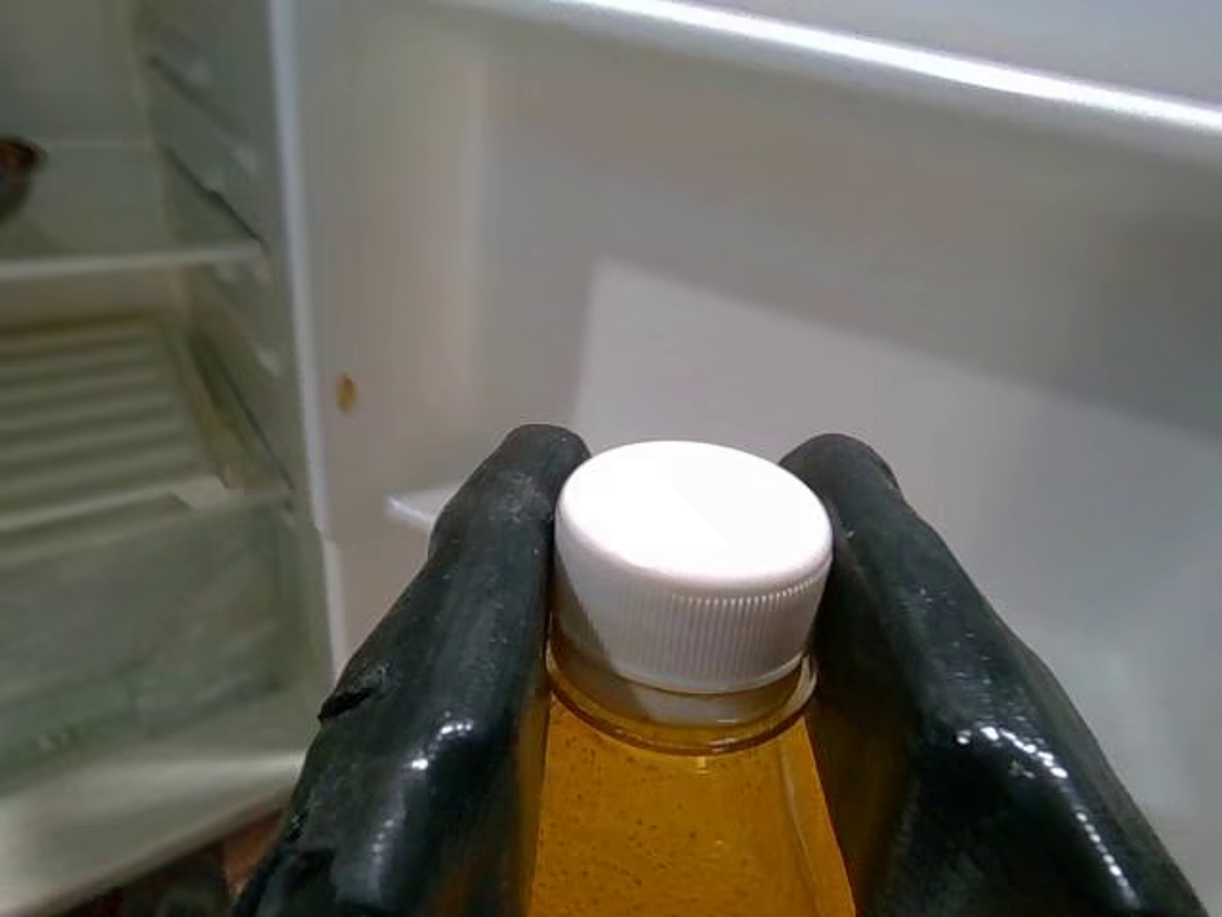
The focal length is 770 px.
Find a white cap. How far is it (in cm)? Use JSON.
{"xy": [694, 549], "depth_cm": 7.0}
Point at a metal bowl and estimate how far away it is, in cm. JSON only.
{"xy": [20, 157], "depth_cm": 45.8}
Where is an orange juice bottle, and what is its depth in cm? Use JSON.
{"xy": [684, 807], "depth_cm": 7.6}
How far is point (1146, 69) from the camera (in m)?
0.16
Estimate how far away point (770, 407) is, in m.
0.31
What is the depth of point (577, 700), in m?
0.08
